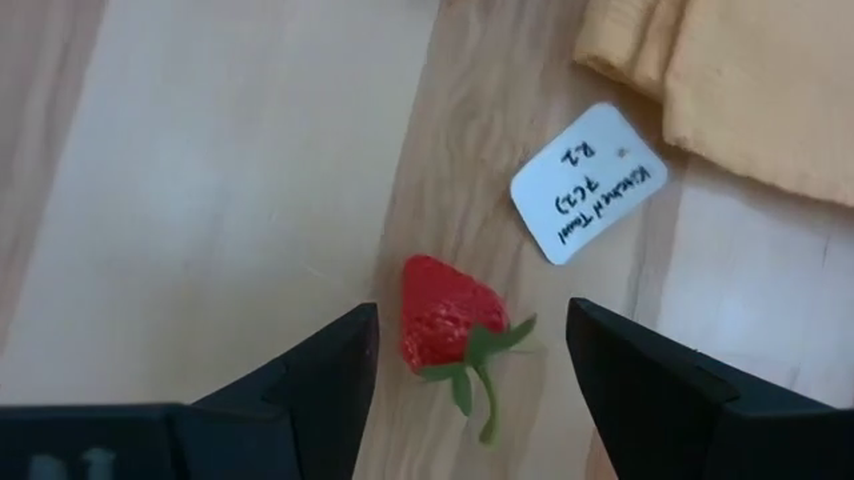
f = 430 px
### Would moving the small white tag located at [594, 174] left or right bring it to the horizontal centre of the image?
Left.

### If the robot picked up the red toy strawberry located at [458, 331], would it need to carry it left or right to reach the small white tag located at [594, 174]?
Right.

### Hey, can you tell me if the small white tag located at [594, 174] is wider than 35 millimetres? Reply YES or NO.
YES.

